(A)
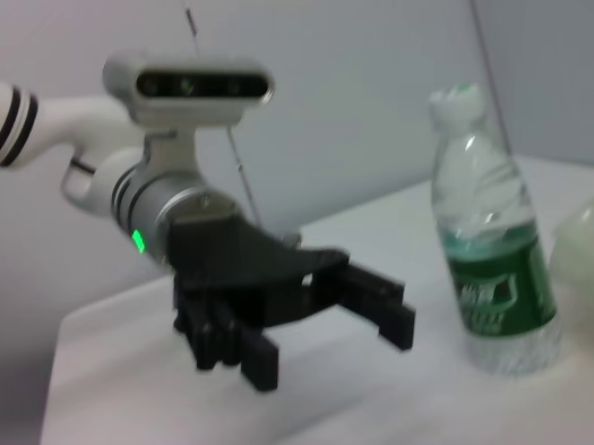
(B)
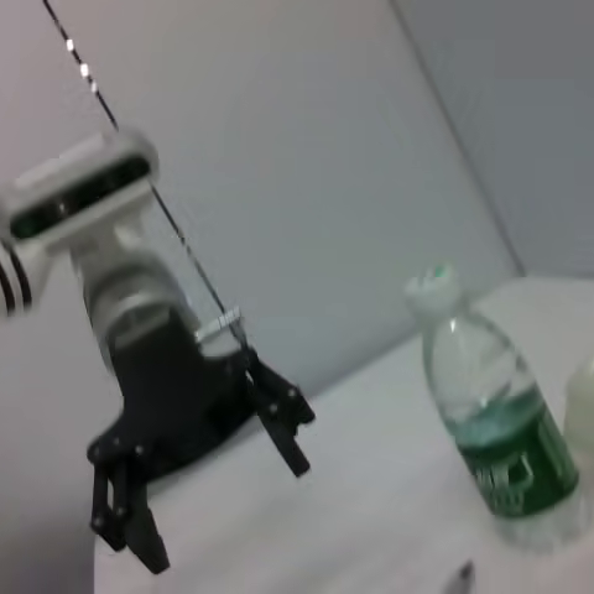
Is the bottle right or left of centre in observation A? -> right
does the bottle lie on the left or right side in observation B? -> right
